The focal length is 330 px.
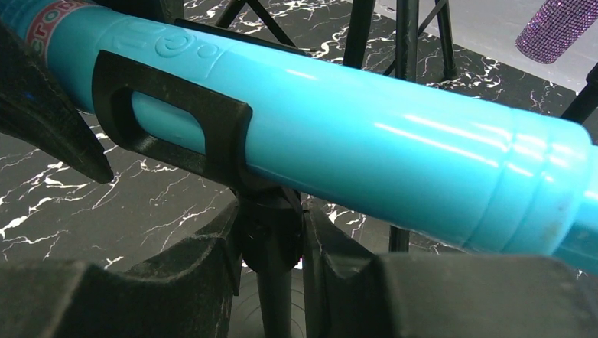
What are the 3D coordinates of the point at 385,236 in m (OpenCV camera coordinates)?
(0.075, 0.059, 0.292)

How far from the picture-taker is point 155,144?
0.091 m

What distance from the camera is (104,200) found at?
0.981 feet

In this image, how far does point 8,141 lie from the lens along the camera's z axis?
342 millimetres

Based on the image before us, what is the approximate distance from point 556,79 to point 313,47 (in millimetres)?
357

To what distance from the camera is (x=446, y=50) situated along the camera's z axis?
0.419 meters

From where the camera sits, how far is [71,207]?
11.49 inches

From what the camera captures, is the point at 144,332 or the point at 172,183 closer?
the point at 144,332

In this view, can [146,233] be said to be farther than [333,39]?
No

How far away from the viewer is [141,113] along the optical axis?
0.085m

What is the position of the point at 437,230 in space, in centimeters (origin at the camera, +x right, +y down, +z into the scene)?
(3.0, 1.3, 7.3)

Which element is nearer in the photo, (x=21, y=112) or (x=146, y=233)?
(x=21, y=112)

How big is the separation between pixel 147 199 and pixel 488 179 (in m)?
0.297

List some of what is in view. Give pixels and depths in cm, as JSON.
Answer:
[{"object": "blue microphone", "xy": [362, 125], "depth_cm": 7.1}, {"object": "tall black tripod", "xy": [401, 27], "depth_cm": 20.1}, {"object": "purple glitter microphone", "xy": [569, 15], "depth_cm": 25.3}]

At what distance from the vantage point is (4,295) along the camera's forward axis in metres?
0.030

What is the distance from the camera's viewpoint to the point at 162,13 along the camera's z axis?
106mm

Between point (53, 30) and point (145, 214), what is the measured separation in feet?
0.749

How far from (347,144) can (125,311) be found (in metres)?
0.052
